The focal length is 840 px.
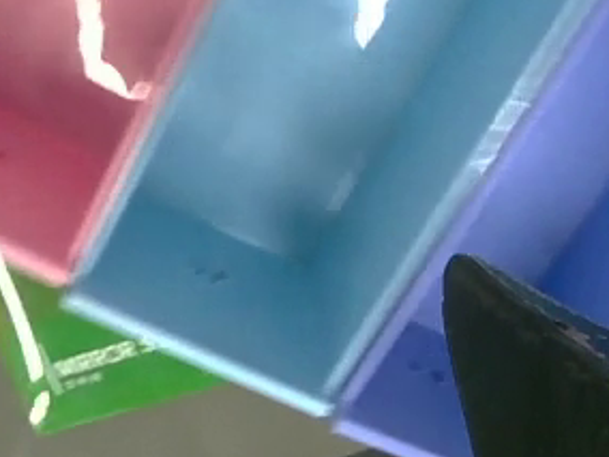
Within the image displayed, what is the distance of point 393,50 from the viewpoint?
0.261 metres

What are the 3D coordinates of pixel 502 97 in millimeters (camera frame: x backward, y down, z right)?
(-201, -31, 46)

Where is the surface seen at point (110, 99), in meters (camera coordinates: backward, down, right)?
(-0.259, -0.041, -0.061)

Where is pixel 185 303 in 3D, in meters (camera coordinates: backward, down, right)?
(-0.229, 0.020, -0.033)

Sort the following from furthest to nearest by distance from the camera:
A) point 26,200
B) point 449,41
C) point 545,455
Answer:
point 449,41
point 26,200
point 545,455

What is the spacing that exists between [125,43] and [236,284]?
0.081 m

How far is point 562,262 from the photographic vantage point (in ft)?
0.954

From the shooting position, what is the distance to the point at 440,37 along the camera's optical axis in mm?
260

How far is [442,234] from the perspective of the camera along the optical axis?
0.209 metres

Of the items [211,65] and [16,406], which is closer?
[211,65]

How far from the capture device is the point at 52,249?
20.6cm

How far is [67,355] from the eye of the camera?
30.4cm

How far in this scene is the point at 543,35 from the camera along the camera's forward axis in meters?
0.195

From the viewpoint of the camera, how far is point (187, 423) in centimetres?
33.3

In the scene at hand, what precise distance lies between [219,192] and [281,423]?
10.7 cm

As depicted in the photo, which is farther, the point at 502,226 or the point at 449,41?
the point at 502,226

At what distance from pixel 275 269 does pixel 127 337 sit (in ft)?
0.216

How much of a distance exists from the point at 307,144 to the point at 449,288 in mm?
128

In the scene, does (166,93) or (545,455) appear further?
(166,93)

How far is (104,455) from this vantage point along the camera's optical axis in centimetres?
33.8

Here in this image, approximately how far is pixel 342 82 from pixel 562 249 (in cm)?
9.5

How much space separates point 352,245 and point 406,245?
4.0cm

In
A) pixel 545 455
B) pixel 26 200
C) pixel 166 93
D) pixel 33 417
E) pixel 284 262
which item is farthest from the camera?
pixel 33 417
